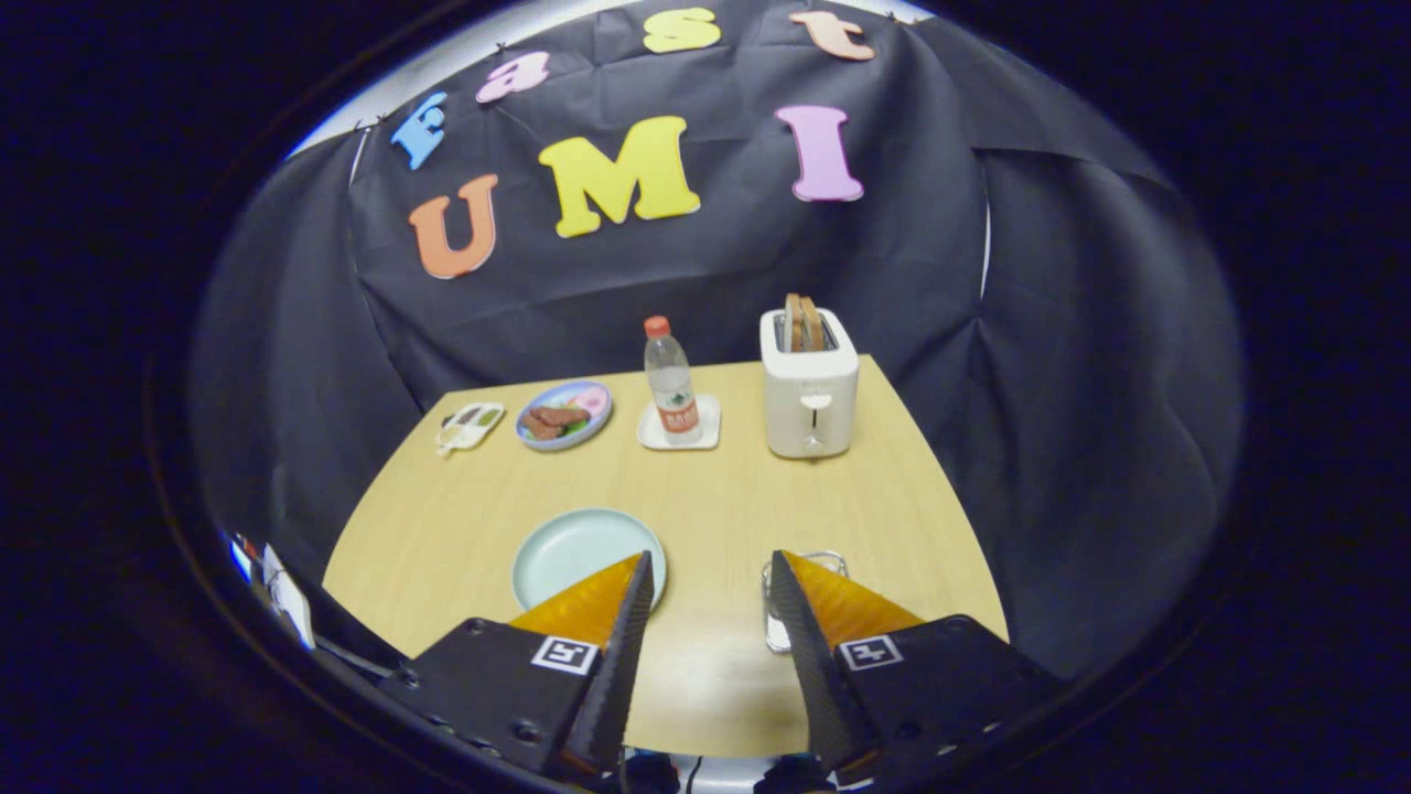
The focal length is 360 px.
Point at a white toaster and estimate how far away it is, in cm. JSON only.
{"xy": [810, 378], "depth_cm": 41.3}
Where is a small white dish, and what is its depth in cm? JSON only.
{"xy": [654, 439], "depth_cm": 58.3}
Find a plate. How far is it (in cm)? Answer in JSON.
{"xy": [585, 395], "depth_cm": 70.5}
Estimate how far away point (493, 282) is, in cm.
73.7
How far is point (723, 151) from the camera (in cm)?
56.7
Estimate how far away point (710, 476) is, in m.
0.506
